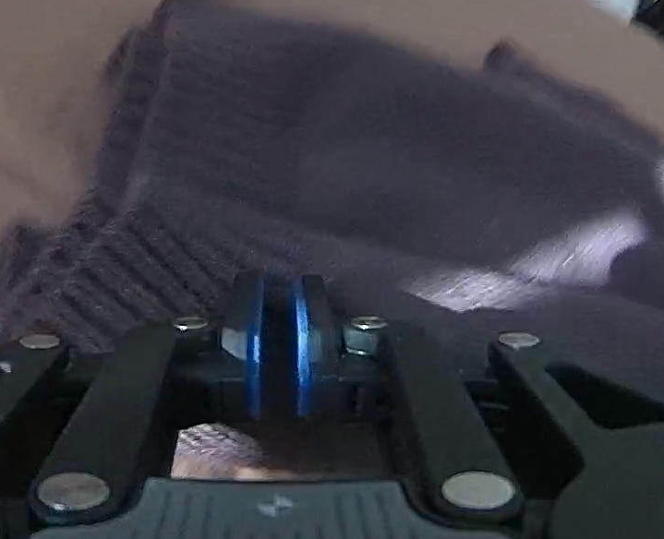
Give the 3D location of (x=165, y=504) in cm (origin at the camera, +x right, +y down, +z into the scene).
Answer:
(-1.6, 2.3, 6.4)

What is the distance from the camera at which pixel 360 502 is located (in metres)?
0.066

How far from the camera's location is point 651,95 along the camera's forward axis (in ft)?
1.716

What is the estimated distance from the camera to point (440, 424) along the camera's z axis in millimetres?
80

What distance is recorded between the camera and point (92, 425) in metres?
0.076

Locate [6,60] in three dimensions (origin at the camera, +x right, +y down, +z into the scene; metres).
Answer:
(-0.115, -0.071, 0.217)

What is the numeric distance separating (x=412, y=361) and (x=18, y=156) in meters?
0.153

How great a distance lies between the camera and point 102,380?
0.287ft

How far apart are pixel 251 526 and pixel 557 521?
0.095 feet

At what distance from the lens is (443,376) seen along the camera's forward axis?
9.3cm

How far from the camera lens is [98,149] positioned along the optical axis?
0.215 metres

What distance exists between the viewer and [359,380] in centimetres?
10.8

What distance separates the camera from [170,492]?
6.6 centimetres

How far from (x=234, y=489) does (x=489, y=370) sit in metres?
0.047

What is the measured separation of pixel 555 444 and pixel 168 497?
0.146 ft

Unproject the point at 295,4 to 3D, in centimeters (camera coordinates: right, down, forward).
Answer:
(-1.7, -13.5, 33.4)
